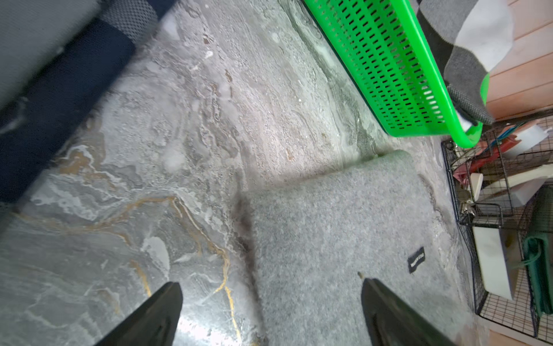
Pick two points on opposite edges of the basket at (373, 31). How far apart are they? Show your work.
Physical size ≈ 9.6 cm
Edge pixels: (360, 91), (429, 47)
Apparent size = √((429 − 360)² + (91 − 47)²) = 82 px
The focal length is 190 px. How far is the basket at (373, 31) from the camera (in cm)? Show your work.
Depth = focal length × physical size / apparent size = 190 × 9.6 / 82 = 22.2 cm
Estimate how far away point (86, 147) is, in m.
0.131
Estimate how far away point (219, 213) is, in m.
0.172
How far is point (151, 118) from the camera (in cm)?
15.2
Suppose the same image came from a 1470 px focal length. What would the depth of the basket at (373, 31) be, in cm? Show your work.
Depth = focal length × physical size / apparent size = 1470 × 9.6 / 82 = 172.1 cm
